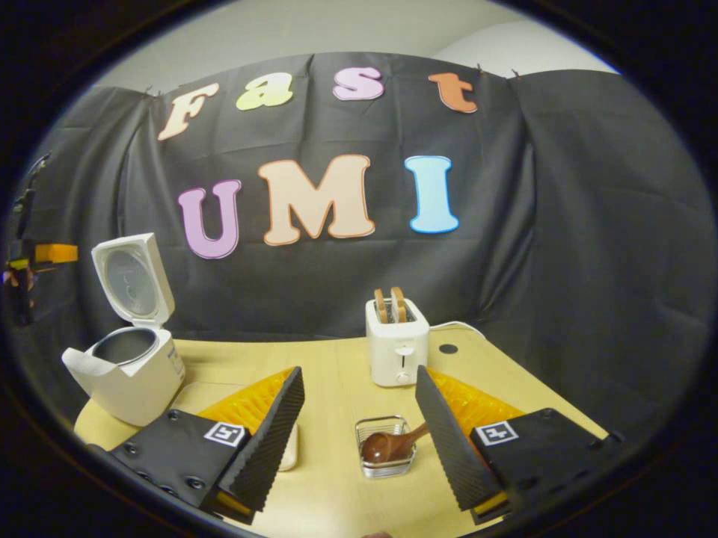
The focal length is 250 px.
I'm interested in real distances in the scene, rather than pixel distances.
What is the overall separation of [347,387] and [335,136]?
2.719 feet

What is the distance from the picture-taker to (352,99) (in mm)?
650

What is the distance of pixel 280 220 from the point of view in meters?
0.710

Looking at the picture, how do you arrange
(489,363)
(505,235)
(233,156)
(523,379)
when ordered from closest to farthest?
(523,379)
(489,363)
(233,156)
(505,235)

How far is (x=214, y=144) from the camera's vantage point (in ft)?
2.081

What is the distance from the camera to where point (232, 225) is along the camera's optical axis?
701 mm

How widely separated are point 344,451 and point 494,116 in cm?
131.4

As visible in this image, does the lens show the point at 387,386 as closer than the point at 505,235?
Yes

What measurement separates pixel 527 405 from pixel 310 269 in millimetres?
735

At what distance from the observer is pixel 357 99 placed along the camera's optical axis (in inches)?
25.65

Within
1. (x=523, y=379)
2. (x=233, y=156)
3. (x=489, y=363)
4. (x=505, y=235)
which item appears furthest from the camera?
(x=505, y=235)

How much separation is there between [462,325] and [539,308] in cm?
37.3

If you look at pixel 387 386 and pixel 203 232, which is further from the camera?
pixel 203 232

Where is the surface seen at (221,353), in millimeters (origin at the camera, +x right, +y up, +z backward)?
(-411, -279, -578)

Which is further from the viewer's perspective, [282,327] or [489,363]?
[282,327]

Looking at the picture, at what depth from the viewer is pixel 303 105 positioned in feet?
2.093

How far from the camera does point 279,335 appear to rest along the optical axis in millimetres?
781

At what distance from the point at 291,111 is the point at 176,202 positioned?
56.7 centimetres

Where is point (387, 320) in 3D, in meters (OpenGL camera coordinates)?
(0.063, -0.126, -0.504)

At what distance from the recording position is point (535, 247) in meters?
0.750

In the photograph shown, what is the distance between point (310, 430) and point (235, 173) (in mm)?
845

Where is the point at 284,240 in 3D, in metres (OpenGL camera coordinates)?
(-0.235, 0.101, -0.723)

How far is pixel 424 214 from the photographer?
732 millimetres
